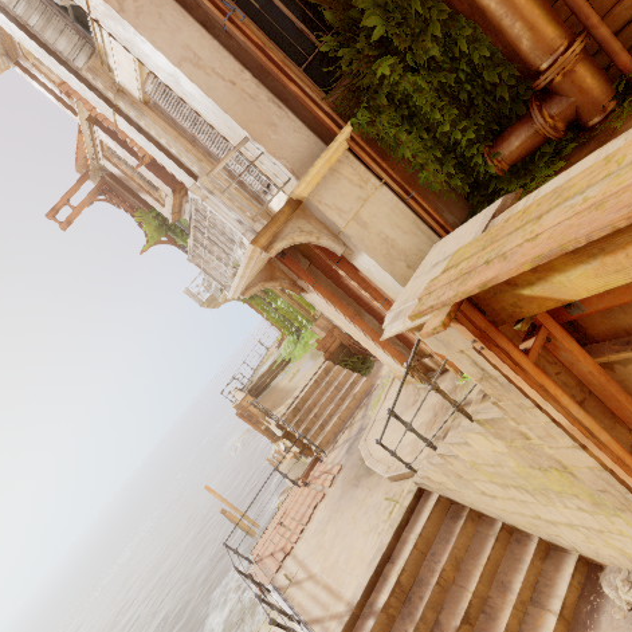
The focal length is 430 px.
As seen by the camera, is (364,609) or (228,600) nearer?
(364,609)

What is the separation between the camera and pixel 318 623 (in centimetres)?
670

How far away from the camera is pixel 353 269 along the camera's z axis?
768cm

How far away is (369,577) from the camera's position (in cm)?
643

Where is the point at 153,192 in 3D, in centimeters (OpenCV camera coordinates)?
(-700, -529, 1994)

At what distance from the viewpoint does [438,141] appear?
6.67m

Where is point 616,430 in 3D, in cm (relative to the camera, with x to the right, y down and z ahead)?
(208, 79, 276)

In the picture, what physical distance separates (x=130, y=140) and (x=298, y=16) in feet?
31.8

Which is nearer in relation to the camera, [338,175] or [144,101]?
[338,175]

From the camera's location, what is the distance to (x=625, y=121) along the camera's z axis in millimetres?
4643

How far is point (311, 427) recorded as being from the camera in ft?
43.5

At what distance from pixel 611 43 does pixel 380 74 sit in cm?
284

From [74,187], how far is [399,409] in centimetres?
2019

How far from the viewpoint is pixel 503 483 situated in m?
4.84

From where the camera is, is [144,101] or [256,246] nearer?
[256,246]

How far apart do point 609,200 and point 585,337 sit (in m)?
1.39

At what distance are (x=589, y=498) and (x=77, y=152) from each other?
24.8 m

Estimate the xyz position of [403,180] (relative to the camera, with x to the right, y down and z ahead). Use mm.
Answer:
(1414, -2121, 6937)

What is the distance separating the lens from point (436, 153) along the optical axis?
261 inches

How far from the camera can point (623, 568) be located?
4671 millimetres

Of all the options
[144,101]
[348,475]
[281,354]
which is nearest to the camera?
[144,101]

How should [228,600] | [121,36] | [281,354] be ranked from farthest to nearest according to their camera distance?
1. [228,600]
2. [281,354]
3. [121,36]

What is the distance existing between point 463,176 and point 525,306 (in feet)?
17.1
